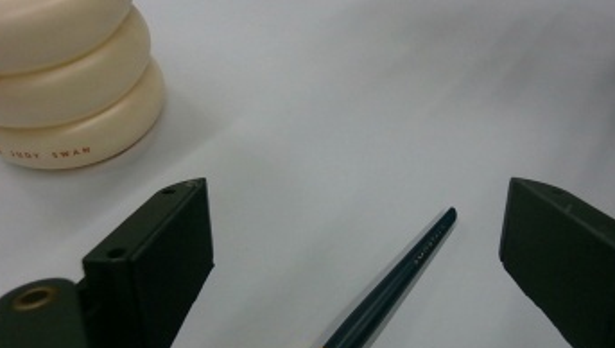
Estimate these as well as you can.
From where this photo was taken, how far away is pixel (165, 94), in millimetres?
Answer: 265 millimetres
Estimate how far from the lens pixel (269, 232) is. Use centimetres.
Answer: 20.4 centimetres
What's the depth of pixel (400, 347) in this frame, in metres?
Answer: 0.170 metres
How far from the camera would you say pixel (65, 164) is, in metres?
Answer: 0.213 metres
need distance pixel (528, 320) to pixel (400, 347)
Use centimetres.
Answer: 6.5 centimetres
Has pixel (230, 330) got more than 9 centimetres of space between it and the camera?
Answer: Yes
